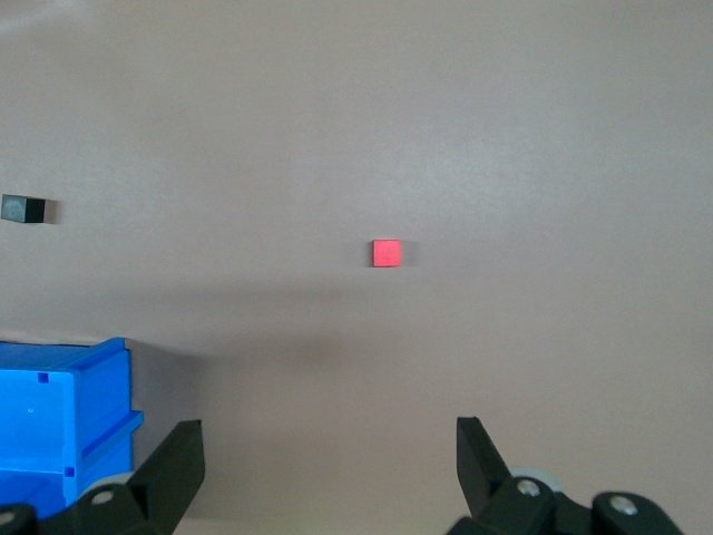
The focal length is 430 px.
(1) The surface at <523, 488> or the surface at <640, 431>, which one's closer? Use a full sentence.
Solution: Between the surface at <640, 431> and the surface at <523, 488>, the lens is nearest to the surface at <523, 488>.
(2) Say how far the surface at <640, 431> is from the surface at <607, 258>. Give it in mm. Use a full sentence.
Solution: From the surface at <640, 431> to the surface at <607, 258> it is 260 millimeters.
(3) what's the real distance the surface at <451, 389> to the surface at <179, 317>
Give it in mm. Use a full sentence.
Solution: From the surface at <451, 389> to the surface at <179, 317> it is 415 millimeters.
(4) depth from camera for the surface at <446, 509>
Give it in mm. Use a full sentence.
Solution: The surface at <446, 509> lies at roughly 650 millimeters from the camera.
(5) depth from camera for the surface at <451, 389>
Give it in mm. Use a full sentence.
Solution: The estimated depth of the surface at <451, 389> from the camera is 629 millimeters.
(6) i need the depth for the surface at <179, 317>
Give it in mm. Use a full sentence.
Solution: In camera coordinates, the surface at <179, 317> has a depth of 640 millimeters.
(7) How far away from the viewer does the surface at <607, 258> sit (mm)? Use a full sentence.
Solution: The estimated depth of the surface at <607, 258> from the camera is 594 millimeters.
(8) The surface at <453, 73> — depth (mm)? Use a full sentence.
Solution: Measured from the camera, the surface at <453, 73> is 577 millimeters away.
